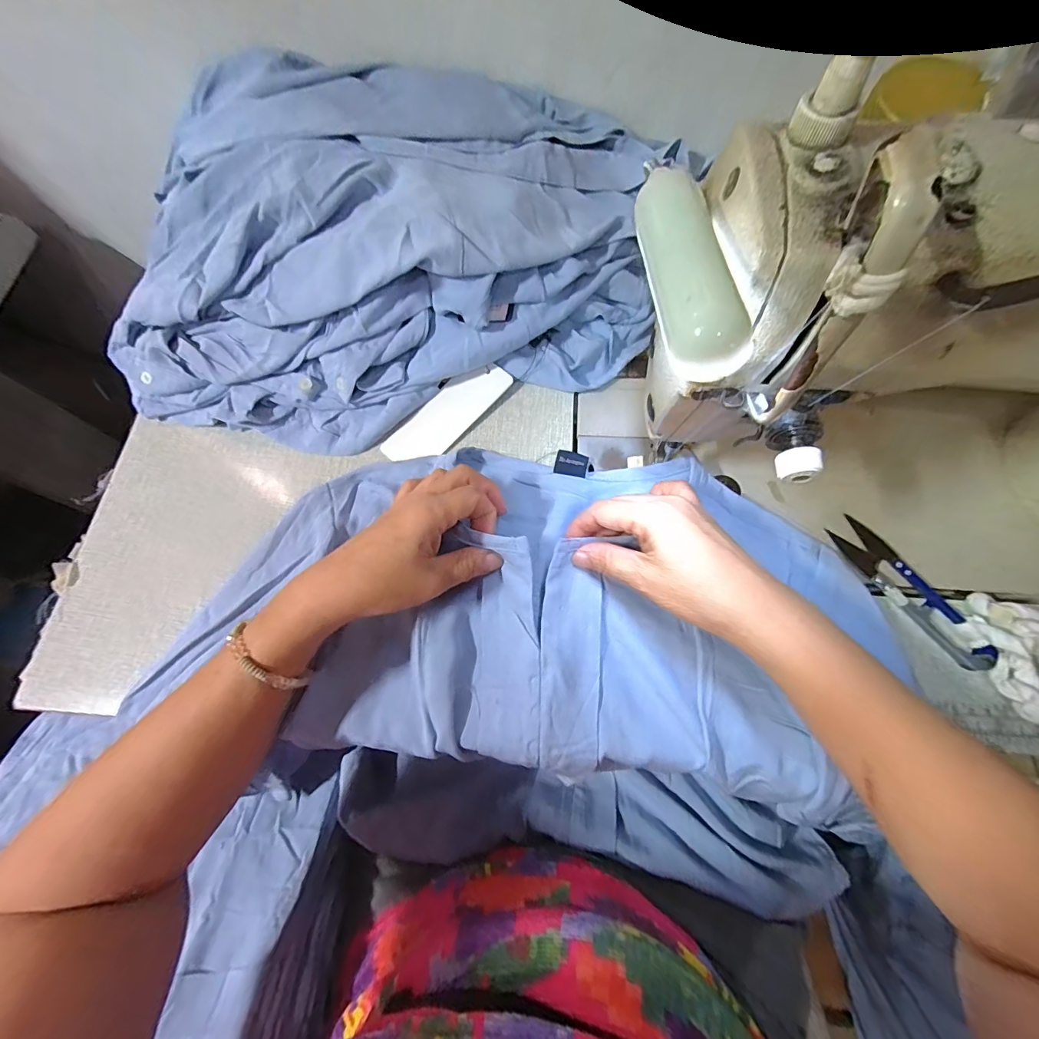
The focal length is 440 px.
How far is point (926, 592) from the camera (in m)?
0.298
